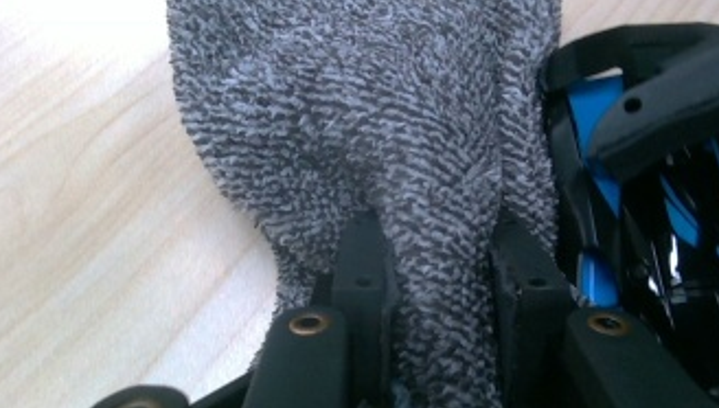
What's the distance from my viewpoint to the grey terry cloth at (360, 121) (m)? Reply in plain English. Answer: The distance between the lens and the grey terry cloth at (360, 121) is 0.084m.
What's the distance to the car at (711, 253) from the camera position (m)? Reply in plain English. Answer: From the viewpoint of this photo, the car at (711, 253) is 0.092m away.
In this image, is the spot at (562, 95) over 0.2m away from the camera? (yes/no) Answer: No
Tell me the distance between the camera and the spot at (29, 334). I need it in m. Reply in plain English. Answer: The camera sees the spot at (29, 334) at a depth of 0.115m.
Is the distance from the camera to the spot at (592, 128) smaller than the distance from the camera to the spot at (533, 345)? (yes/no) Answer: No
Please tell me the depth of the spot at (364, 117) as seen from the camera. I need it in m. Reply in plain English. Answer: Looking through the camera, the spot at (364, 117) is about 0.084m away.
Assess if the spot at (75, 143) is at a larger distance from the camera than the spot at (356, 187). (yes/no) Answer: Yes
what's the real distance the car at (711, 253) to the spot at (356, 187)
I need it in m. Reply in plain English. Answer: Between the car at (711, 253) and the spot at (356, 187), the distance is 0.073m.
